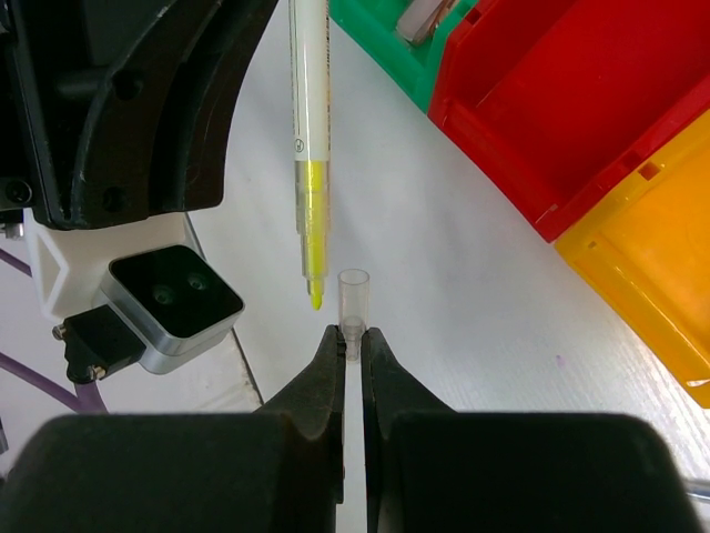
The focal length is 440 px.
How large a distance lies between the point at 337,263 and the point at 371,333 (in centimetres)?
24.0

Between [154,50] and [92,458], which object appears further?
[154,50]

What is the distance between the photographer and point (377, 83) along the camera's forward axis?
349mm

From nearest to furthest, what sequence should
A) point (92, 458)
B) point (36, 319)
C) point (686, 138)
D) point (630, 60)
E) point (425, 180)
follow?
point (92, 458) → point (686, 138) → point (630, 60) → point (425, 180) → point (36, 319)

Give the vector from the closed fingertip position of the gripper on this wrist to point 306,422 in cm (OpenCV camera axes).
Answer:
(-0.7, 0.2, -7.6)

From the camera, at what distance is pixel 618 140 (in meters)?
0.269

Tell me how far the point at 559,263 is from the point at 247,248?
0.900ft

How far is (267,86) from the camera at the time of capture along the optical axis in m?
0.401

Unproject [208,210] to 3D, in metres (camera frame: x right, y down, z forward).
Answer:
(-0.155, -0.060, 0.444)

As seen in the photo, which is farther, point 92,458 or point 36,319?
point 36,319

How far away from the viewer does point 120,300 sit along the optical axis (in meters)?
0.152

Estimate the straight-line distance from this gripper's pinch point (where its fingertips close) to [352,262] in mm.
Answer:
219

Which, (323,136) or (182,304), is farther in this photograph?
(182,304)

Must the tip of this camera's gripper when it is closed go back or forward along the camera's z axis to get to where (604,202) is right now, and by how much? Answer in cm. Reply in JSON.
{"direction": "forward", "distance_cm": 6.5}

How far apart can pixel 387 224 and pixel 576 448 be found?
0.321 m

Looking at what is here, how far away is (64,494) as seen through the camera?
0.101 feet

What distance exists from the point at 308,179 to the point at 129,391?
50.2 centimetres

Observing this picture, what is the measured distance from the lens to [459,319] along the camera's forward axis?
0.324 metres

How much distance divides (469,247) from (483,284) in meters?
0.029

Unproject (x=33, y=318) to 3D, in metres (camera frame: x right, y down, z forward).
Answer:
(-0.452, 0.067, 0.597)

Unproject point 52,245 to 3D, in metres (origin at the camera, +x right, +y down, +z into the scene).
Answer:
(-0.096, -0.007, 0.135)

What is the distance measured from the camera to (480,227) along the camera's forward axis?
315 mm

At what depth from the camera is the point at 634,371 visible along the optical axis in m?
0.272

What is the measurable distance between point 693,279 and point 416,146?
0.200 meters

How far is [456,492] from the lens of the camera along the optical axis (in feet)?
0.100

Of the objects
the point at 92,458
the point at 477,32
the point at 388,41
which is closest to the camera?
the point at 92,458

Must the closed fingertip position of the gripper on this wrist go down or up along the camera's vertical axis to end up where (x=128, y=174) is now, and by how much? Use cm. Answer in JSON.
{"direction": "up", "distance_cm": 5.0}
